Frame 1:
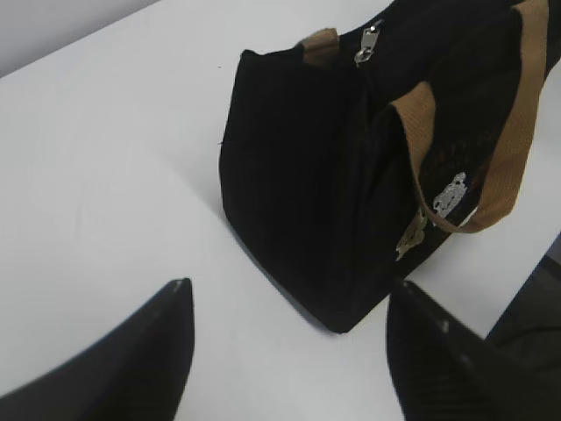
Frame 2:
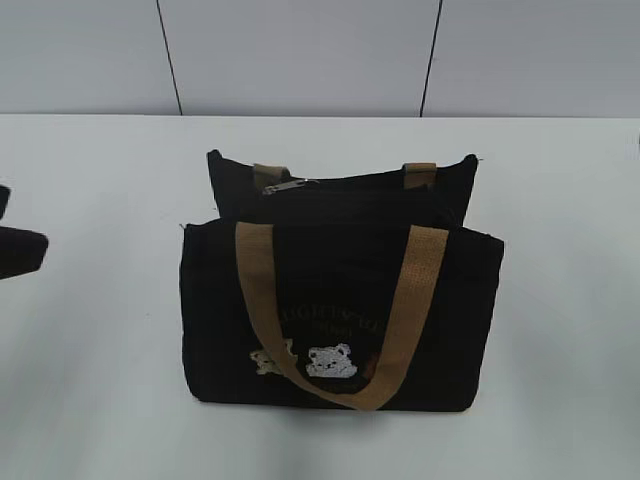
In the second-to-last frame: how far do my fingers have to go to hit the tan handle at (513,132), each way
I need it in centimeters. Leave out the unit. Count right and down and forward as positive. [+12.8, -2.1, +14.5]
